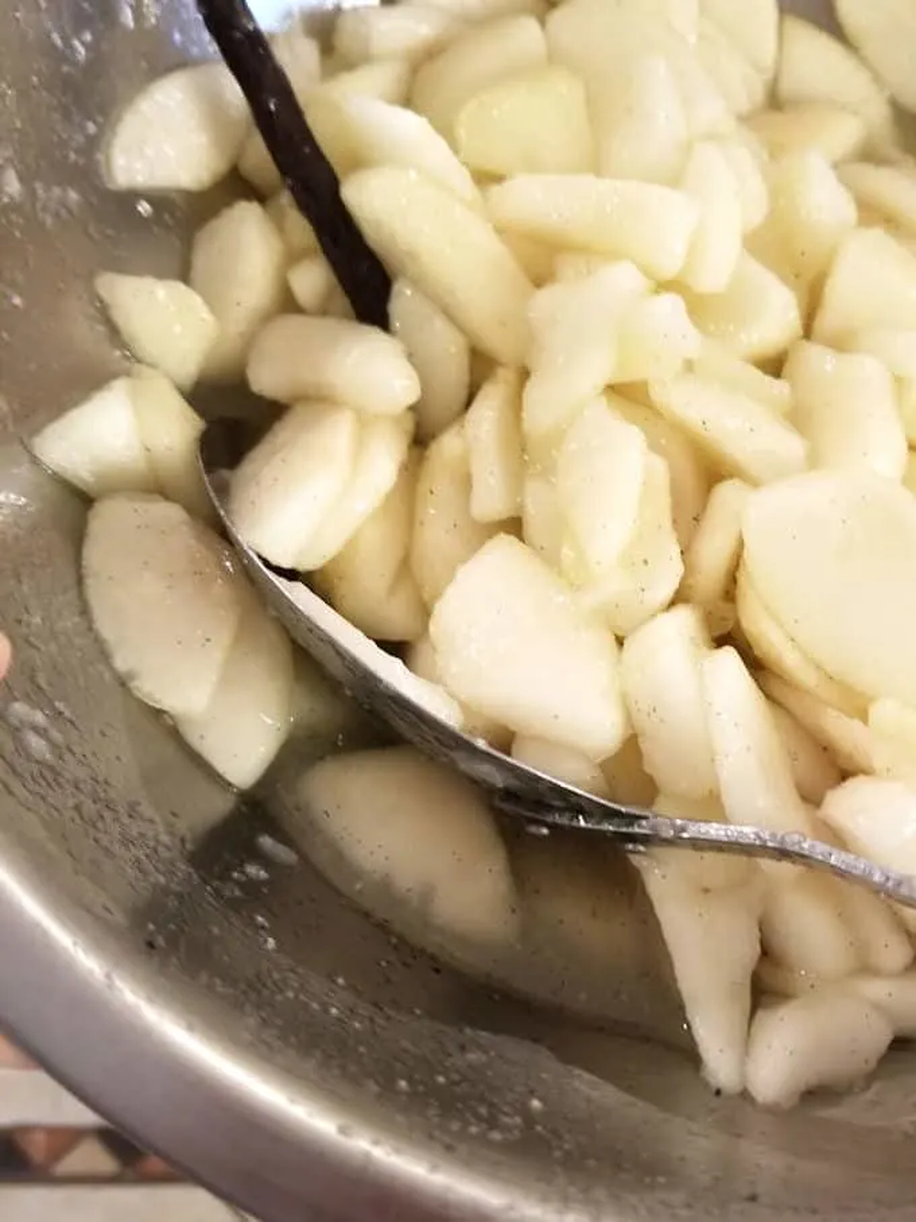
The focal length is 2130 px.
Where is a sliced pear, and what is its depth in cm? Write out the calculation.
Pixel: (710, 972)
Edge pixels: (683, 866), (740, 1090)
Apparent size = sqrt((740 - 683)**2 + (1090 - 866)**2) = 231 px
Real size ~ 4.8 cm
Depth = focal length * real size / apparent size = 2130 * 4.8 / 231 = 44.3 cm
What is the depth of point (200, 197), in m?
0.499
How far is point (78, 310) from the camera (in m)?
0.472
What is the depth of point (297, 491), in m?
0.450
